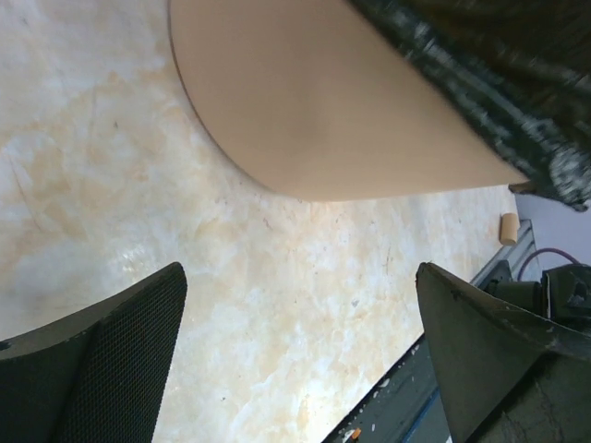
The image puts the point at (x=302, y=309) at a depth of 11.6 inches.
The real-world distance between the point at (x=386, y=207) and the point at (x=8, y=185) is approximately 12.3 inches.
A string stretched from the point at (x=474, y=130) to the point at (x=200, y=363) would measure 7.3 inches.
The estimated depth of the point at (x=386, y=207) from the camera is 15.7 inches.
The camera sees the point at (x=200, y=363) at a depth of 9.0 inches.
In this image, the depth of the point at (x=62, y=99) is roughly 7.5 inches.
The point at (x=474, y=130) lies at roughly 5.6 inches from the camera.
